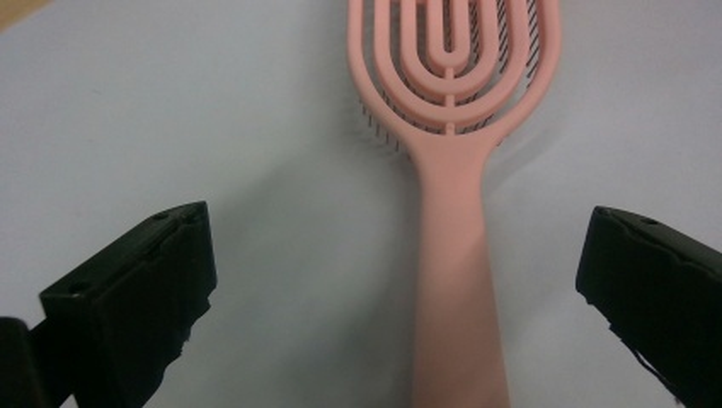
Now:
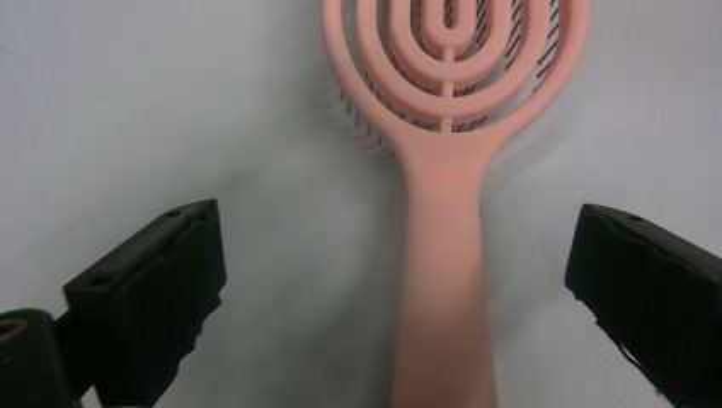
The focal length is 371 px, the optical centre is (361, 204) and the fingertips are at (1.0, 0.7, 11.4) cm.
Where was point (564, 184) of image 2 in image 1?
[561, 180]
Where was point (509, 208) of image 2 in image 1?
[511, 201]
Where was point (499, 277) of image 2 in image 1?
[508, 278]
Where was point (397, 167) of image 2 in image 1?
[413, 170]
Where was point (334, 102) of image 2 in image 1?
[358, 116]
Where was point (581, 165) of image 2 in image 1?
[576, 163]
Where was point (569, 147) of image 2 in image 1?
[563, 147]
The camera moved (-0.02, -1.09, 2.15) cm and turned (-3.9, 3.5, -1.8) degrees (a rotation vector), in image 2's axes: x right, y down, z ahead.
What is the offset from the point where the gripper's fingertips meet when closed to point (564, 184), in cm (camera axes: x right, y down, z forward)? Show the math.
In image 1: (561, 180)
Lens distortion: small
Corrected for the turn = (561, 180) rotated by (3.9, -3.5, 1.8) degrees = (535, 161)
Parallax in x = 535 - 564 = -29 px
Pixels from centre = 535 - 361 = 174 px
Depth = (focal length × move right - pixels from centre × move ahead) / parallax = (371 × (-0.02) - 174 × 2.15) / (-29) = (-7.42 - 374.1) / (-29) = -381.52 / (-29) = 13.2 cm
Right of the camera = (x - centre x) × depth / focal length = (564 - 361) × 13.2 / 371 = 7.2 cm
Down from the camera = (y - centre y) × depth / focal length = (184 - 204) × 13.2 / 371 = -0.7 cm
From the fingertips = (right, down, depth) - fingertips = (7.2, -0.7, 13.2) - (1.0, 0.7, 11.4) = (6.2, -1.4, 1.8) cm
Is that point where the fingertips would close? no
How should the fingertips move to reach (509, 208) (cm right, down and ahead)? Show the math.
In image 1: (511, 201)
Lens distortion: small
Corrected for the turn = (511, 201) rotated by (3.9, -3.5, 1.8) degrees = (486, 180)
Parallax in y = 180 - 208 = -28 px
Pixels from centre = 180 - 204 = -24 px
Depth = (focal length × move down - pixels from centre × move ahead) / parallax = (371 × (-1.09) - (-24) × 2.15) / (-28) = (-404.39 - (-51.6)) / (-28) = -352.79 / (-28) = 12.6 cm
Right of the camera = (x - centre x) × depth / focal length = (509 - 361) × 12.6 / 371 = 5.0 cm
Down from the camera = (y - centre y) × depth / focal length = (208 - 204) × 12.6 / 371 = 0.1 cm
From the fingertips = (right, down, depth) - fingertips = (5.0, 0.1, 12.6) - (1.0, 0.7, 11.4) = (4.0, -0.6, 1.2) cm
Is that point where the fingertips would close? maybe
